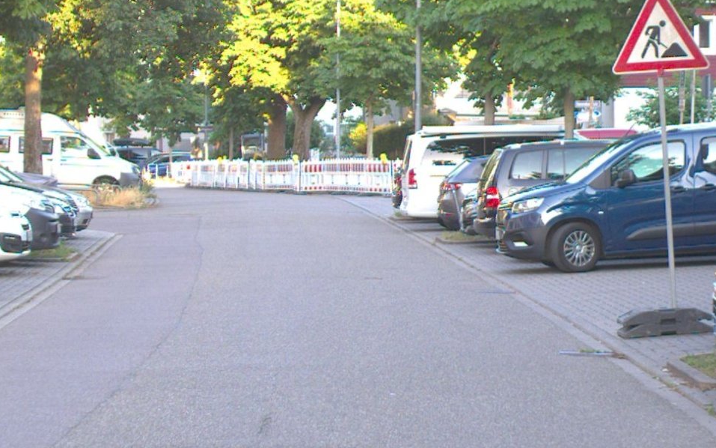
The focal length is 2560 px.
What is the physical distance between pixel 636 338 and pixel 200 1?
156 feet

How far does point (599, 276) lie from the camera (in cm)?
3035

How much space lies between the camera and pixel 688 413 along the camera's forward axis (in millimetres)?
15488

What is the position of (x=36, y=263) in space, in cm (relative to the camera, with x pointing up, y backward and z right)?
(-51, -3396, -425)

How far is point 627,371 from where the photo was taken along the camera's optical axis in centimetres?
1860

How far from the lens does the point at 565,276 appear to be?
3078 centimetres

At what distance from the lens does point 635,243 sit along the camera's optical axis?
32.4 m

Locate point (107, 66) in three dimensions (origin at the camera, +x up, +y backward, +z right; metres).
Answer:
(4.83, -79.17, -7.71)

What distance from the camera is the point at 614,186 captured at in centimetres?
3240

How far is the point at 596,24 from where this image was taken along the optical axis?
139ft

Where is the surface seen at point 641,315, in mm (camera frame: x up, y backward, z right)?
(-863, -24310, 2697)

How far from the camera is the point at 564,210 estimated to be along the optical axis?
32349 mm

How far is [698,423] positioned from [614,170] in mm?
17562

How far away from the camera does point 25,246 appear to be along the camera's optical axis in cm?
3226
